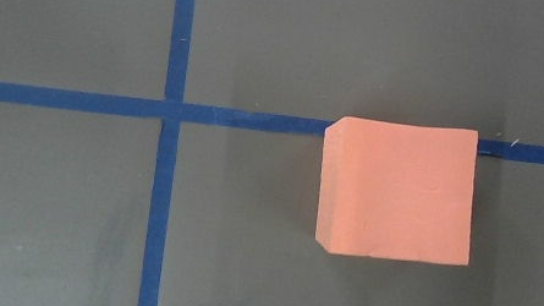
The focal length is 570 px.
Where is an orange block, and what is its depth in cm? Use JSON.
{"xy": [395, 198], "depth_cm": 24.2}
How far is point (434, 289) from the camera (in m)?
0.308
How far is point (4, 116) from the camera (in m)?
0.288
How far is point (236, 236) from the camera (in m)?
0.299
